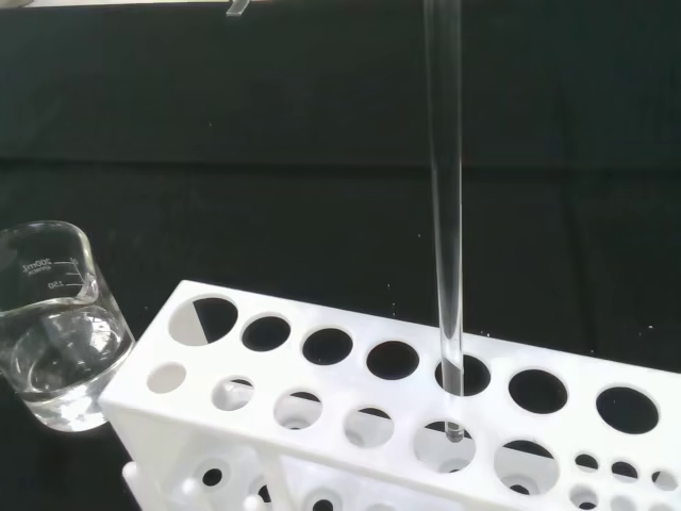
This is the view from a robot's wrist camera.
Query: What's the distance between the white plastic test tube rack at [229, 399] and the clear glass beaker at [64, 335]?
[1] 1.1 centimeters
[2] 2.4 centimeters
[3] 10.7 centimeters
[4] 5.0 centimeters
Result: [3] 10.7 centimeters
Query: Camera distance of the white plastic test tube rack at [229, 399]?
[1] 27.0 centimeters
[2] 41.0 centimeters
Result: [1] 27.0 centimeters
